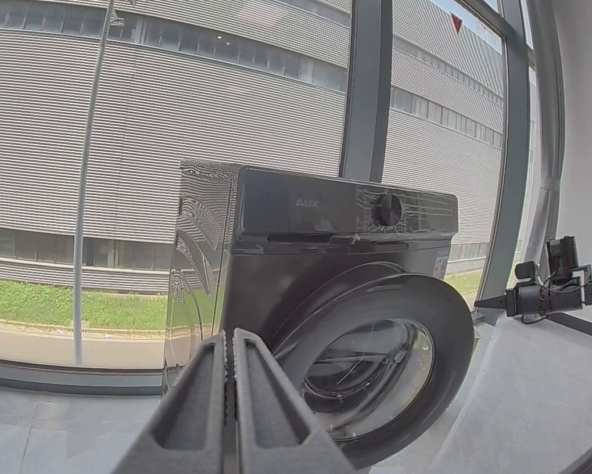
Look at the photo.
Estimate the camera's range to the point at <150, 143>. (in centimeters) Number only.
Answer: 83.0
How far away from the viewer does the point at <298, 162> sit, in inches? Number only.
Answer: 44.1
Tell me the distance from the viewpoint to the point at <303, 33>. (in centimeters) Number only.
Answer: 101.7
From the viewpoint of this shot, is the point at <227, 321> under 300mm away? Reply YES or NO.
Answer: NO.
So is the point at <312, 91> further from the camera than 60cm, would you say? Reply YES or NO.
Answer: YES.
